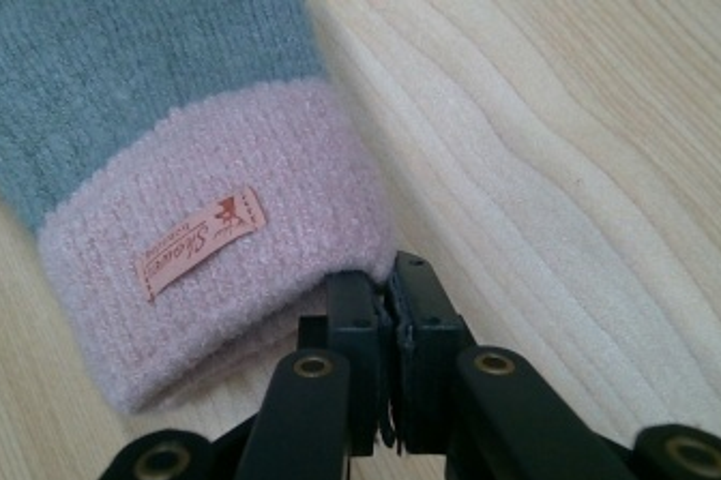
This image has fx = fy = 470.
### Estimate the distance from the camera to the small tag. [centimetres] Roughly is fine. Leave out the unit.
10

### Estimate the distance from the camera to the pink ribbed cuff. [centimetres] Roughly is fine. Leave out the unit.
11

### How wide must the gripper open to fit around the pink ribbed cuff (centimetres)? Roughly is fine. Leave out the unit.
9

